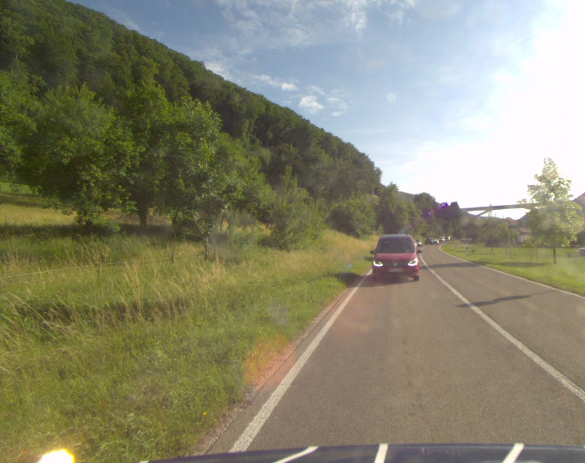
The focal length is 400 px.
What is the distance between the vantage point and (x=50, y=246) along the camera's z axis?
1752 centimetres

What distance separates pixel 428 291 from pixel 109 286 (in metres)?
8.63

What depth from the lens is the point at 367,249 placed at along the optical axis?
4024 cm

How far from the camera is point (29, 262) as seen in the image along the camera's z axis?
49.7 ft

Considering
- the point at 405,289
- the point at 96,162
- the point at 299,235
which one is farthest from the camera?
the point at 299,235

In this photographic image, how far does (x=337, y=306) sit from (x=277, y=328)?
11.5ft

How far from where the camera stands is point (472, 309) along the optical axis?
8.59m

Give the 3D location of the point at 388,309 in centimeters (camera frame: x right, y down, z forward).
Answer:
(237, 188, 935)

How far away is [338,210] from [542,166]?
100 ft

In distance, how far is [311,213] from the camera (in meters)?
28.7

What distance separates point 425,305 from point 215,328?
502cm

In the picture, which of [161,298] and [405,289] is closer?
[161,298]

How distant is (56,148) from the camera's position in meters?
18.3

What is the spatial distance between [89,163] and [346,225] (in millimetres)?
37745

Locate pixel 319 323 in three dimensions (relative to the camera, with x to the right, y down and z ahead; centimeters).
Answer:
(64, 194, 853)

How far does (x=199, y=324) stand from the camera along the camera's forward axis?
8.08m

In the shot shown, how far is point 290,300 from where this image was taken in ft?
34.5

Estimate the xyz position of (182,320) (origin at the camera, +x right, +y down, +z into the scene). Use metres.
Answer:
(-2.01, 1.75, 8.50)

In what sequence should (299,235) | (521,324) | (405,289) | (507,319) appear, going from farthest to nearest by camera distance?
(299,235) → (405,289) → (507,319) → (521,324)

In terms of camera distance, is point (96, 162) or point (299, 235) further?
point (299, 235)

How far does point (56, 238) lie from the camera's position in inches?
744

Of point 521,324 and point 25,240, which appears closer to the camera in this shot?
point 521,324

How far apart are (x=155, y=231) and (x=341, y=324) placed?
60.1ft
